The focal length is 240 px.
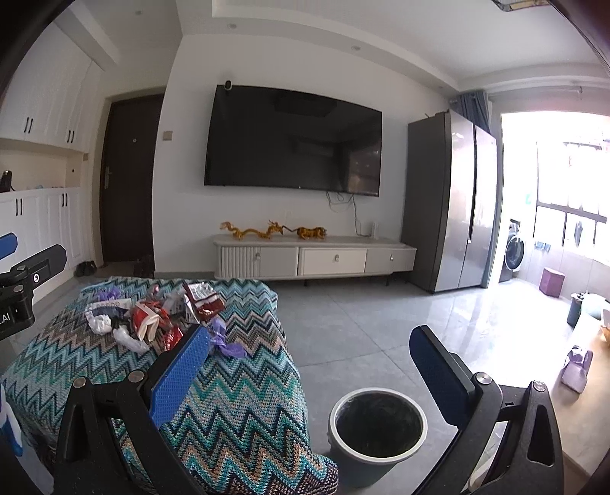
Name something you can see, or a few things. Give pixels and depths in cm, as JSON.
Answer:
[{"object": "bin", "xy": [378, 430], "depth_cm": 54.1}]

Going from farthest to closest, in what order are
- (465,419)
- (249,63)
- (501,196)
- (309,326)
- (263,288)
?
(501,196), (249,63), (309,326), (263,288), (465,419)

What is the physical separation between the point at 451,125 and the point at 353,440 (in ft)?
7.46

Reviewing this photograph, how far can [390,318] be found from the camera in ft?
4.98

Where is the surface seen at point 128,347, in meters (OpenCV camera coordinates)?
(-0.336, 0.164, 0.316)

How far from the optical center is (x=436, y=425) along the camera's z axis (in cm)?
62.9

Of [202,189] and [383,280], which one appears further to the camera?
[383,280]

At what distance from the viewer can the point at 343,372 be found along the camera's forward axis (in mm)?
977

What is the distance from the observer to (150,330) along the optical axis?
0.36 meters

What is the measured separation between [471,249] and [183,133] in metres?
2.85

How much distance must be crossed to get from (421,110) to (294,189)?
1.80m

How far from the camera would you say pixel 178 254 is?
1.76 meters

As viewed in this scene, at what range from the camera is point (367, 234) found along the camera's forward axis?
2247mm

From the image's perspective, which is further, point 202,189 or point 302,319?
point 202,189

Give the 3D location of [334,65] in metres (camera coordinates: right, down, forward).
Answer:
(0.239, -1.867, 1.686)

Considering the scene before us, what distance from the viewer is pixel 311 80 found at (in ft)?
5.51

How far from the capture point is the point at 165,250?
1.72 m

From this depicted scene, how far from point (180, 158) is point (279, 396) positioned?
6.270ft
